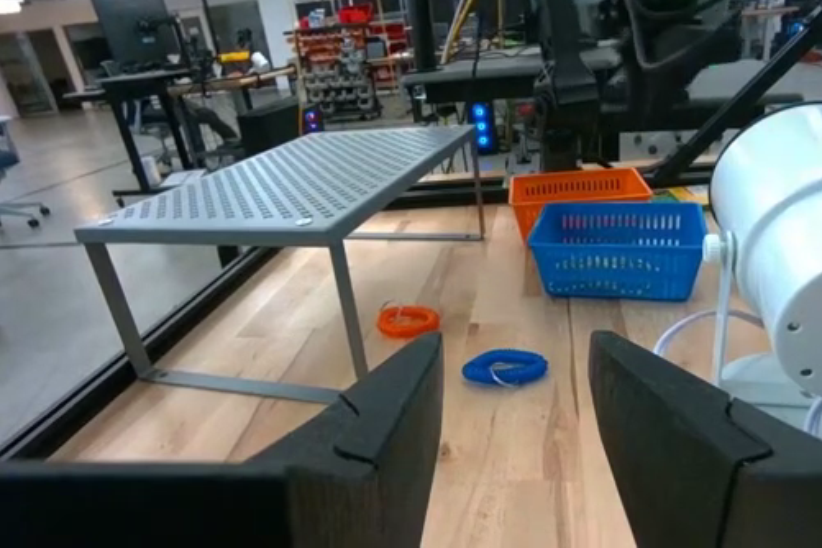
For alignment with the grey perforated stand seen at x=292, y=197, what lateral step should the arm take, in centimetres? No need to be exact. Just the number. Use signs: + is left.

14

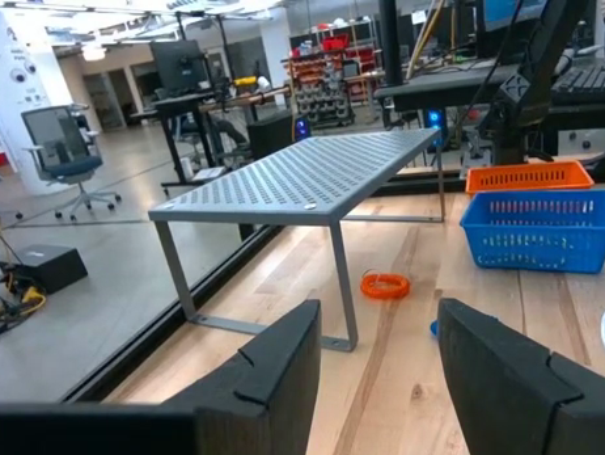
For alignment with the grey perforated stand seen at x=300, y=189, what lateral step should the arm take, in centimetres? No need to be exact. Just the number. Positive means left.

5

